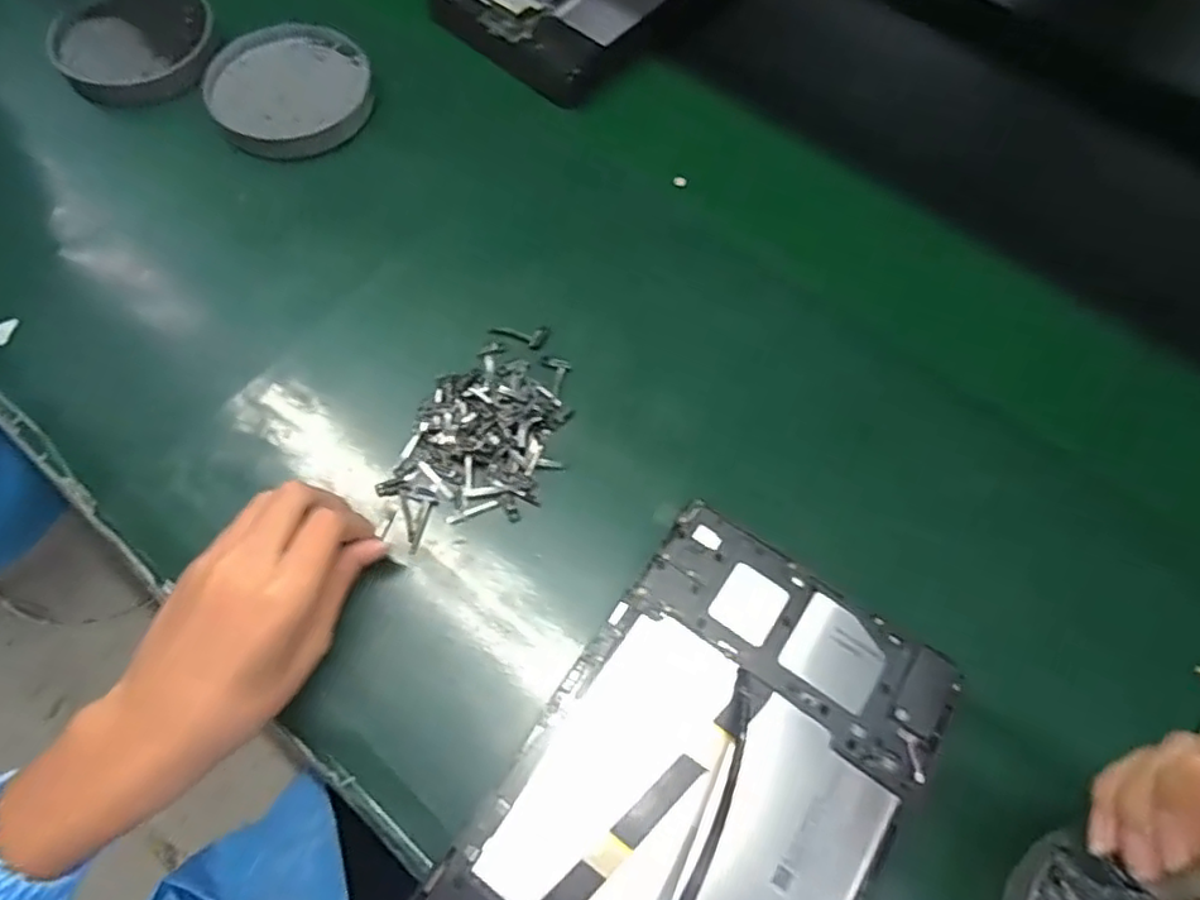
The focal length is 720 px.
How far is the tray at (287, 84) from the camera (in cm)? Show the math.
Opposite edges: (201, 94), (374, 94)
Physical size ≈ 12.5 cm
Apparent size = 374 - 201 = 173 px
Depth = focal length × physical size / apparent size = 720 × 12.5 / 173 = 52.0 cm
